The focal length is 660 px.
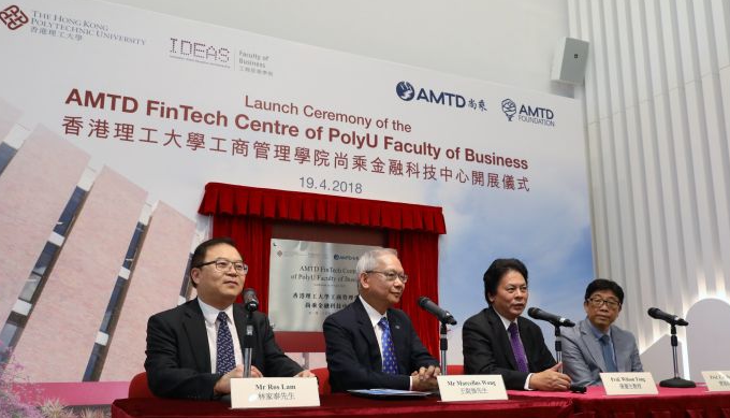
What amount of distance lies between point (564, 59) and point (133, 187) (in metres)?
4.26

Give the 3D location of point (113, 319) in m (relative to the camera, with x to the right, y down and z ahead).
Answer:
(-1.52, 0.67, 4.00)

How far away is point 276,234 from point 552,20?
3.84 meters

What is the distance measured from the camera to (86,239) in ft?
13.0

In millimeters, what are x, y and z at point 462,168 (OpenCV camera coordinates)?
(785, -330, 5362)

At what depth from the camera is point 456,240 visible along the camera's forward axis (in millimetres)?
5226

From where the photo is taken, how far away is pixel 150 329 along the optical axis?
2418 millimetres

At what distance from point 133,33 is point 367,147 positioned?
71.5 inches

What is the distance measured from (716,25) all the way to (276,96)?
3.51 metres

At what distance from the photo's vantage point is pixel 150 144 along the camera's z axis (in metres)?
4.28

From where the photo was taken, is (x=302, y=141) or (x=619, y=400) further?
(x=302, y=141)

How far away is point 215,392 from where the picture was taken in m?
2.07

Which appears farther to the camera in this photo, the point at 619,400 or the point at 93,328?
the point at 93,328

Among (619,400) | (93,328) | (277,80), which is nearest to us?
(619,400)

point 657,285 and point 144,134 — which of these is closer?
point 144,134

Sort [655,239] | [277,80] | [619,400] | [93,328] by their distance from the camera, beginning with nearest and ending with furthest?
[619,400], [93,328], [277,80], [655,239]

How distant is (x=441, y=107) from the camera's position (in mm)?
5401

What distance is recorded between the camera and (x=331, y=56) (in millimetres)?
5042

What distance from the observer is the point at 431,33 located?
599 cm

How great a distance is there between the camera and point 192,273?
2.64 meters

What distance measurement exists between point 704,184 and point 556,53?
2007 mm

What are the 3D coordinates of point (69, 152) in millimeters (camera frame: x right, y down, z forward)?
(-1788, -344, 4014)

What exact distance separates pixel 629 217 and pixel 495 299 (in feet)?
10.9
